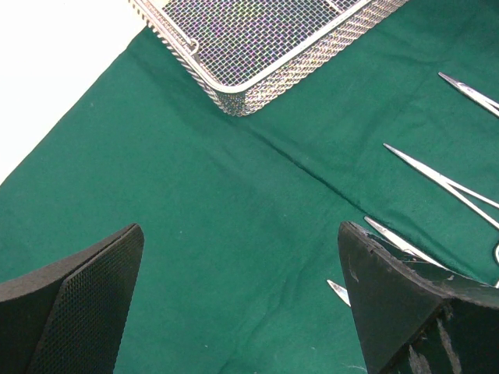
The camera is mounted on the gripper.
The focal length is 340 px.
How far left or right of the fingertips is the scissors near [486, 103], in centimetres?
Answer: right 24 cm
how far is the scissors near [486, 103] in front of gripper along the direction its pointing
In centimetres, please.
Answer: approximately 19 cm
